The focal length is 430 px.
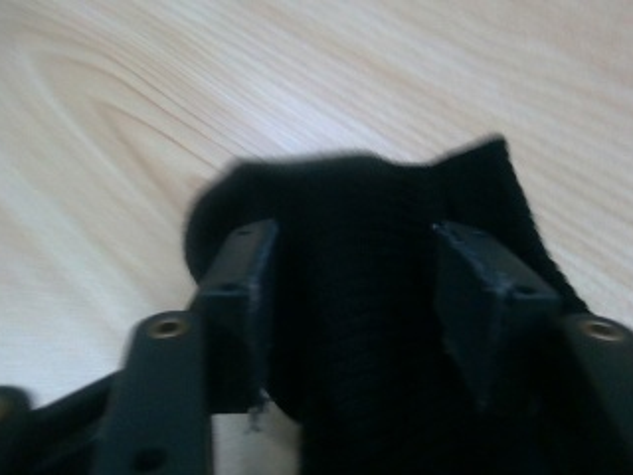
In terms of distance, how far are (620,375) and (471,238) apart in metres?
0.040

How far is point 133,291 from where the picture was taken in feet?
0.403

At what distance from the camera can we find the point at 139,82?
16.1 cm

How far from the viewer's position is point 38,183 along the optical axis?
0.140 metres

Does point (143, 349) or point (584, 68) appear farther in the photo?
point (584, 68)

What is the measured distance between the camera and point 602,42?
0.169 m

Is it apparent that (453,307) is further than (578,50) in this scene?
No

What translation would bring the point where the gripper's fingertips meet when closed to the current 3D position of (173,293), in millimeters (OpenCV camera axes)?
(-49, 9, 8)

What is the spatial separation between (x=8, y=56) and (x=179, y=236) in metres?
0.113

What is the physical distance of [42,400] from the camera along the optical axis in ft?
0.358

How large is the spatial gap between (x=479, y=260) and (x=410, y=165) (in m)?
0.057

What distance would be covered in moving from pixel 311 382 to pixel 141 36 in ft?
0.509

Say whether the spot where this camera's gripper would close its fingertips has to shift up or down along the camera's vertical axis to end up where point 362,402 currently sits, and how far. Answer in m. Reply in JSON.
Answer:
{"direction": "down", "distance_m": 0.027}

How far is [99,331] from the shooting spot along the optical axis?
117 millimetres

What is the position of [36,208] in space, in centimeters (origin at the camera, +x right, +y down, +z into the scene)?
(-8.9, -0.9, 13.5)

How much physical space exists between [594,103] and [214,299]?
0.512 feet

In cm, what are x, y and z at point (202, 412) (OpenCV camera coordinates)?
(-1.3, 2.1, 5.1)

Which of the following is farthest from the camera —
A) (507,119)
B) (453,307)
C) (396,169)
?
(507,119)

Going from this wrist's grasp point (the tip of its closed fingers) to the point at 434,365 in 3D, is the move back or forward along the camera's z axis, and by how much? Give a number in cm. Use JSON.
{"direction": "back", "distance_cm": 2.0}

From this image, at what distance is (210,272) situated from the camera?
7.7 centimetres

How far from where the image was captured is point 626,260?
0.127 meters

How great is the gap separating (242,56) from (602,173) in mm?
135

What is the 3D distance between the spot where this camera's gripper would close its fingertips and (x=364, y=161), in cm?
3.3

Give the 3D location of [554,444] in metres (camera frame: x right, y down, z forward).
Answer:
(0.034, 0.030, 0.061)

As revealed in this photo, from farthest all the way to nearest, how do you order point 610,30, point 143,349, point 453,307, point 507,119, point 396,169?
point 610,30, point 507,119, point 396,169, point 453,307, point 143,349

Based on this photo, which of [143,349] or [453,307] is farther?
[453,307]

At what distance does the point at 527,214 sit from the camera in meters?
0.119
